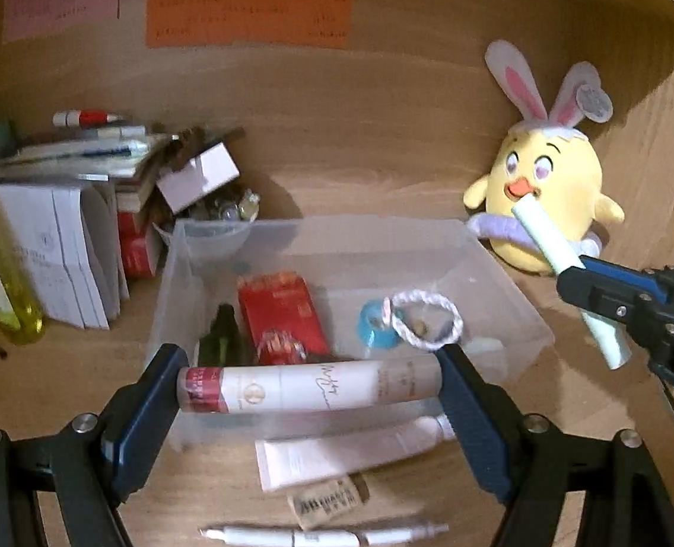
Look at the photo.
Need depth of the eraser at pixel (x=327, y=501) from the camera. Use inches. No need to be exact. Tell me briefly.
Estimated at 7 inches.
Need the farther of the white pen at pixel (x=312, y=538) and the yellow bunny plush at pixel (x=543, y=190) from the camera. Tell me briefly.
The yellow bunny plush.
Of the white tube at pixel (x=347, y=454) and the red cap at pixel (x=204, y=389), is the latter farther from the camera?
no
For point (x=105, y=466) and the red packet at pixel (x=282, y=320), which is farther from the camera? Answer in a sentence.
It would be the red packet at pixel (x=282, y=320).
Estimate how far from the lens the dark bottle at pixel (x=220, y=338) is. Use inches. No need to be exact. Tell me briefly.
About 10 inches from the camera.
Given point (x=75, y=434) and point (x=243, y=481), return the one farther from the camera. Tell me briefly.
Looks like point (x=243, y=481).
